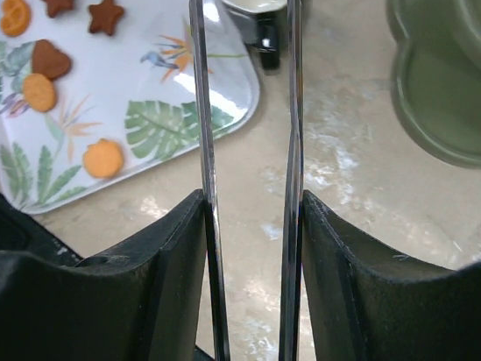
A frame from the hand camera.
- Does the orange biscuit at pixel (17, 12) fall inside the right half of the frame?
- No.
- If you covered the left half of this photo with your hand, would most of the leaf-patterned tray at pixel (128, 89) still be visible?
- No.
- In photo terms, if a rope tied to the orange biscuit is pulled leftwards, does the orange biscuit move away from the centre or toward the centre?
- Away from the centre.
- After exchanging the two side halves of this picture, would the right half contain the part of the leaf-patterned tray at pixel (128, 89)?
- Yes.
